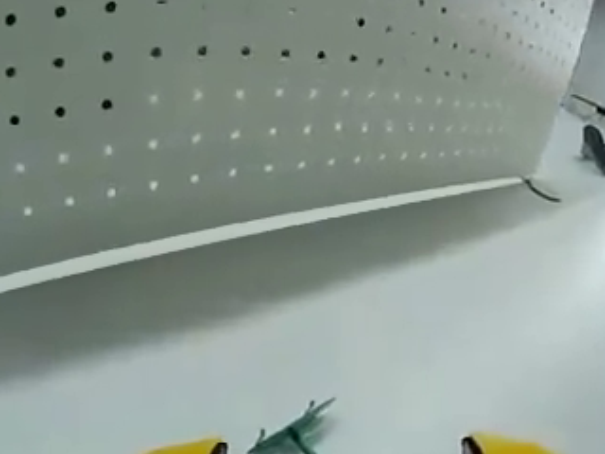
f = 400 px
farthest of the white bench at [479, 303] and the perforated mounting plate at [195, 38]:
The white bench.
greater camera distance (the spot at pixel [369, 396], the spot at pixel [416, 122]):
The spot at pixel [416, 122].
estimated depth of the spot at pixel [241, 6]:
19.3cm.
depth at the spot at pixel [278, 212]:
29.0cm.
